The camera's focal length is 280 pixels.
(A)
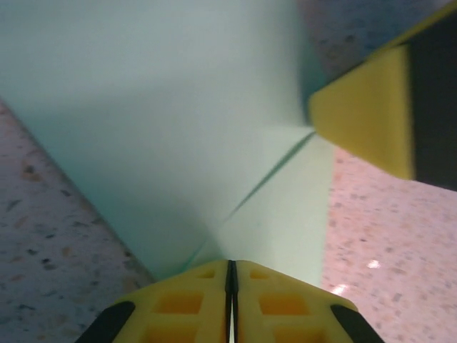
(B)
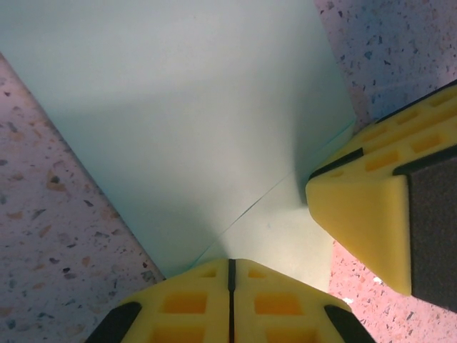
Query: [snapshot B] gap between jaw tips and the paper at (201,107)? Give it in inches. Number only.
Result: 2.2
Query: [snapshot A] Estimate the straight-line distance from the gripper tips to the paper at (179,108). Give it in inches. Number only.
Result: 2.2
